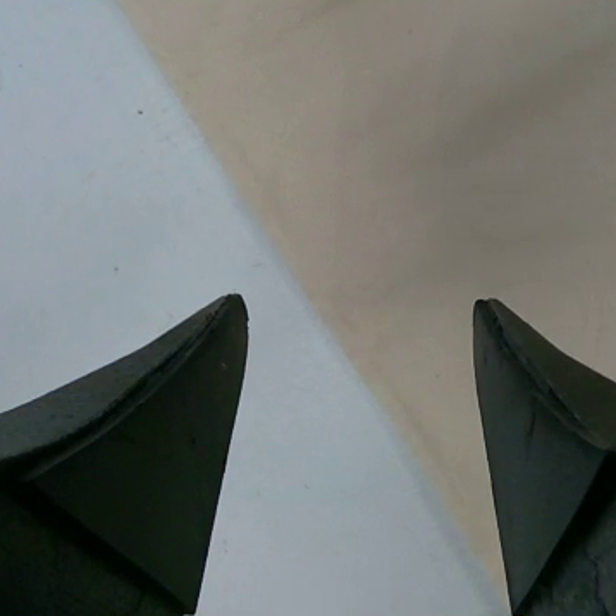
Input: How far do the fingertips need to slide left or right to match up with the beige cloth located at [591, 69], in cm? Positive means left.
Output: -8.3
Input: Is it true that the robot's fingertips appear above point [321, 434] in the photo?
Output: yes
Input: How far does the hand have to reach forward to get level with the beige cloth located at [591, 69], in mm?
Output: 133
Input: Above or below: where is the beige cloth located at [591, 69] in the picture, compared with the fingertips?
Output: above
